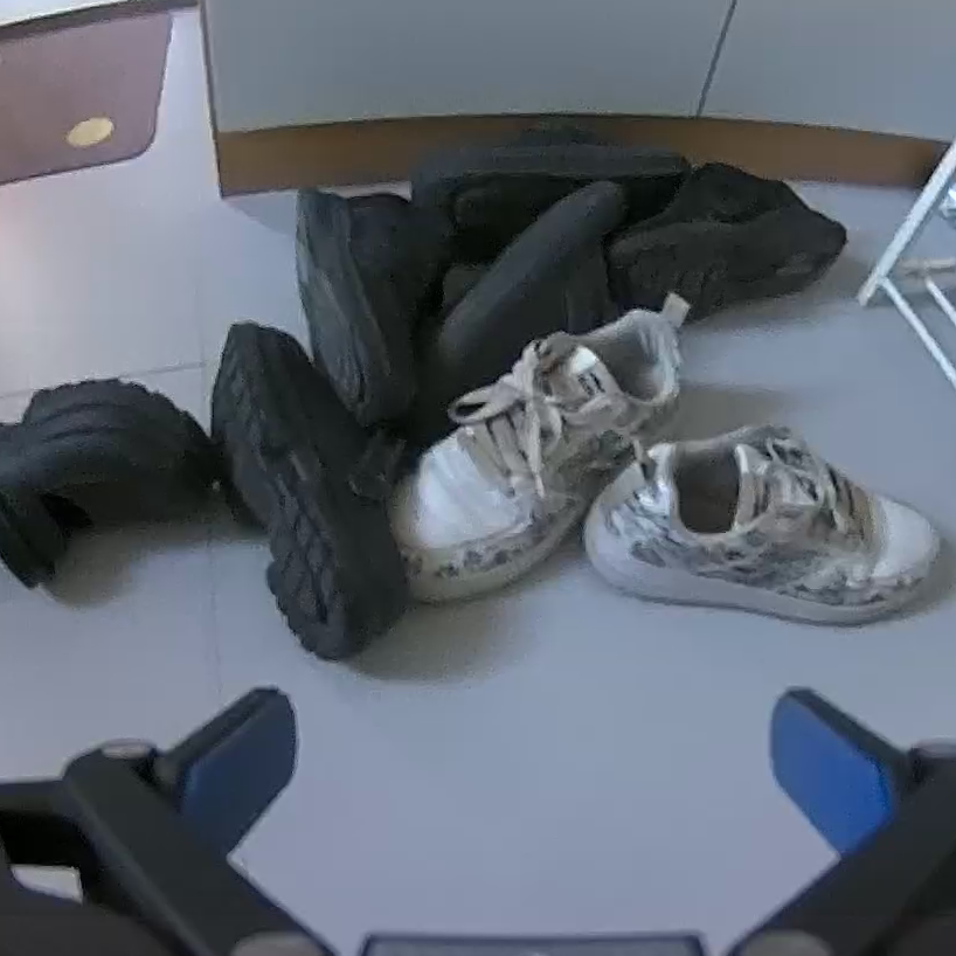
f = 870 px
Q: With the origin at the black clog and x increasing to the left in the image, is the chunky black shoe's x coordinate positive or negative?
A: negative
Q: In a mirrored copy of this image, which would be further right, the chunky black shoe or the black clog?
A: the black clog
